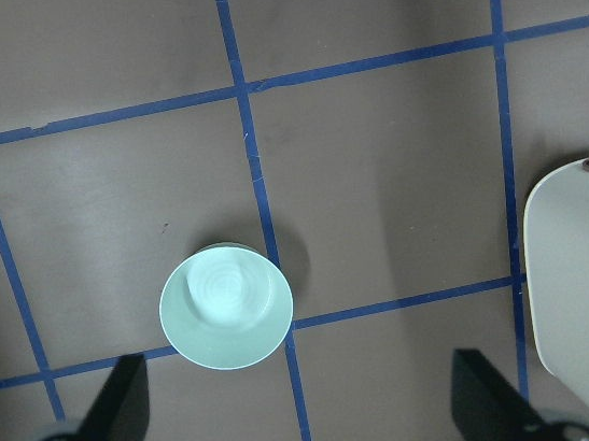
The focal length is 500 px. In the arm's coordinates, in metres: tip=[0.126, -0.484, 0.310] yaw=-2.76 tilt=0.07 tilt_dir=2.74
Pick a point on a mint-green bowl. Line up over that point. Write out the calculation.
Mint-green bowl: pixel (227, 300)
Where the gripper would land: (256, 192)
Gap right in the image: about -0.031 m
Gap up in the image: about -0.106 m
Image right, in the arm's axes = (cos(yaw), sin(yaw)) = (cos(-2.76), sin(-2.76)) = (-0.928, -0.372)
Image up, in the arm's axes = (-sin(yaw), cos(yaw)) = (0.372, -0.928)
Move = gap right * image right + gap up * image up = -0.031 * (-0.928, -0.372) + (-0.106) * (0.372, -0.928) = (-0.011, 0.110) m
New position = tip + move = (0.126, -0.484) + (-0.011, 0.110) = (0.115, -0.374) m
Length of the move = sqrt((-0.011)^2 + 0.110^2) = 0.111 m
Lined up before the move (within 0.02 m)? 0.111 >= 0.02, so no
